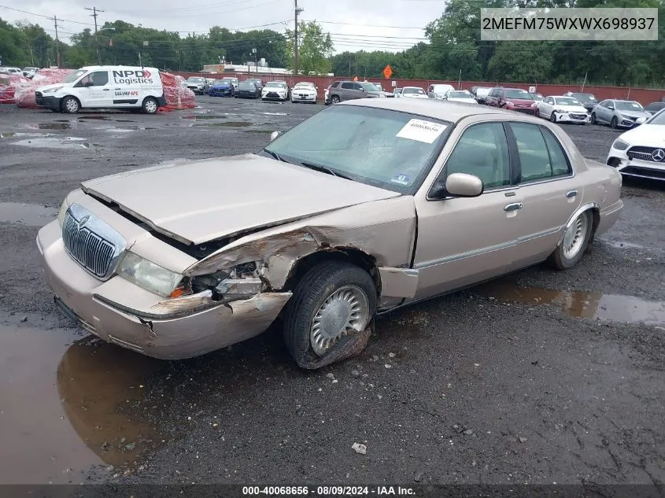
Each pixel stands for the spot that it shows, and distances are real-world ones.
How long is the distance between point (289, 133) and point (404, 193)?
1614 mm

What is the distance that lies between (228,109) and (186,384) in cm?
2479

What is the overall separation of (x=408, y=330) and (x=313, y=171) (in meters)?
1.41

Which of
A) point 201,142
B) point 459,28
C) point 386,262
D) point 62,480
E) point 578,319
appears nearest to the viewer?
point 62,480

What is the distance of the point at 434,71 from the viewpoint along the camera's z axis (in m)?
68.4

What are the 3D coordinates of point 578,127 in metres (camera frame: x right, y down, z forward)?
(11.38, -5.62, 24.64)

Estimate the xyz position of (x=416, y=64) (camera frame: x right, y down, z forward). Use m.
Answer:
(12.28, -26.86, 77.56)

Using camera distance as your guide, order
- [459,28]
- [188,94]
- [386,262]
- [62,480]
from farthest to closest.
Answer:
[459,28]
[188,94]
[386,262]
[62,480]

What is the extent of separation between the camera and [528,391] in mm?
3398

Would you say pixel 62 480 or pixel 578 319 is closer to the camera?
pixel 62 480

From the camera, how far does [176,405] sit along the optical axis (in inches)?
118

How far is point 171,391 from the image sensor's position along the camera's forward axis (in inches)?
123

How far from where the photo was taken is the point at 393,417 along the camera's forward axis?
305 cm

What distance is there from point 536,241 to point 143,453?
356cm

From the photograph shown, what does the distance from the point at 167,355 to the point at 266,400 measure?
65 cm

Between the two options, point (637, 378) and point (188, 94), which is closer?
point (637, 378)

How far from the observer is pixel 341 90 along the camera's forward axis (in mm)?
29953

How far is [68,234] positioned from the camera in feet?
10.9

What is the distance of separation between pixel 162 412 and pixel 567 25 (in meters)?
65.4

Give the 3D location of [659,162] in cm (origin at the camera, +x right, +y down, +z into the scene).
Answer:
(573, -152, 931)

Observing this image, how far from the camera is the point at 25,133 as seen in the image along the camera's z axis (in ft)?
45.5

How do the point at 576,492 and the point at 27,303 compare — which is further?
the point at 27,303

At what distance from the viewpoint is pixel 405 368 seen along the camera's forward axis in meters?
3.56
